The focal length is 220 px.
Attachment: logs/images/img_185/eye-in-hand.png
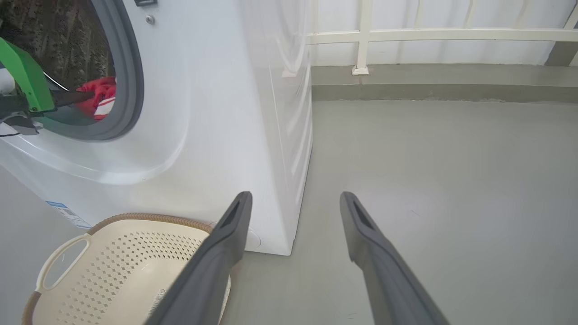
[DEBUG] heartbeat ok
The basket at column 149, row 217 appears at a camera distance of forty-four centimetres.
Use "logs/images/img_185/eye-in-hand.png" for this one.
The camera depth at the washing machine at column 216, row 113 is twenty-five centimetres.
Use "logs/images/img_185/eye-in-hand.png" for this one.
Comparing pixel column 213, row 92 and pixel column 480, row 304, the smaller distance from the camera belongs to pixel column 213, row 92.
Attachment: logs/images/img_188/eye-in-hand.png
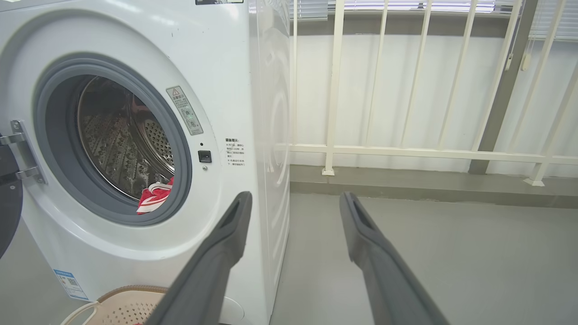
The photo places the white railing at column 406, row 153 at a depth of one hundred twenty-five centimetres.
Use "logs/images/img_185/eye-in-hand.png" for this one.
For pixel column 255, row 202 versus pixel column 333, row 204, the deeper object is pixel column 333, row 204.
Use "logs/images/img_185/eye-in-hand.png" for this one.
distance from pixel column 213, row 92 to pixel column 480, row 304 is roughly fifty-six centimetres
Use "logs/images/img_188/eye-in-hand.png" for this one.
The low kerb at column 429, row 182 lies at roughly one hundred twenty-three centimetres from the camera.
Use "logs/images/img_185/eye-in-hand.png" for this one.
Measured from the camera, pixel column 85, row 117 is thirty-five centimetres away.
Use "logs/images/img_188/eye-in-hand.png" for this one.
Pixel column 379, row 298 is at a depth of seven centimetres.
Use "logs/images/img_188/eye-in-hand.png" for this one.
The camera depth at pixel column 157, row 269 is fifty-one centimetres.
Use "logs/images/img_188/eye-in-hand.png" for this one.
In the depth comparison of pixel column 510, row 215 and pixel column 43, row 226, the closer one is pixel column 43, row 226.
